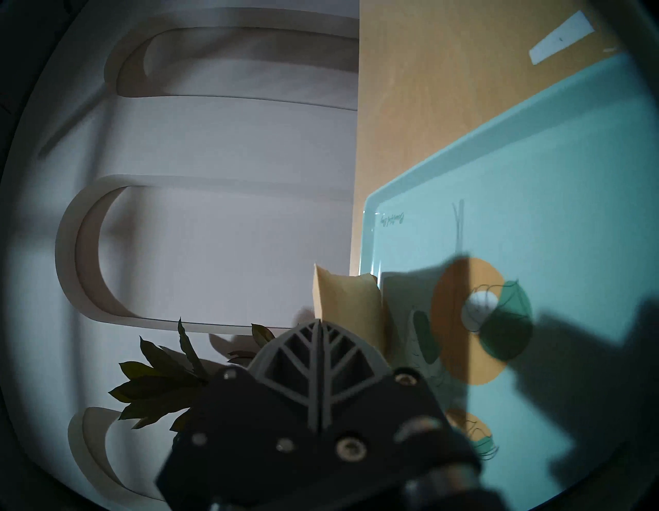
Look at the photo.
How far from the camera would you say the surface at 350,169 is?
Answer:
Estimated at 138.4 centimeters.
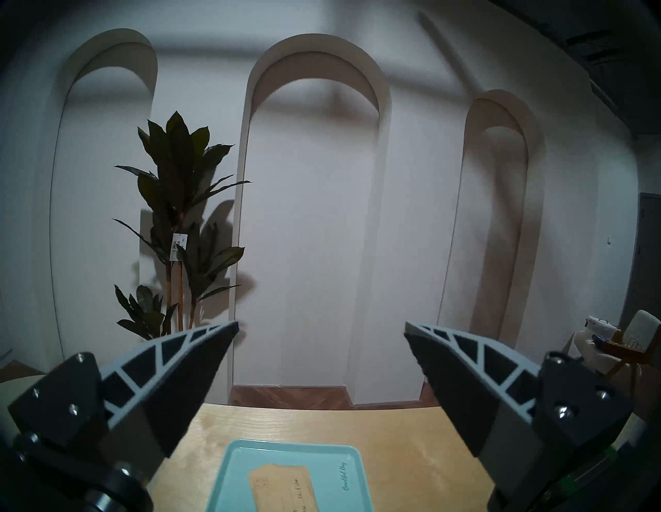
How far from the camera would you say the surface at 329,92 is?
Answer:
Estimated at 145.4 centimeters.
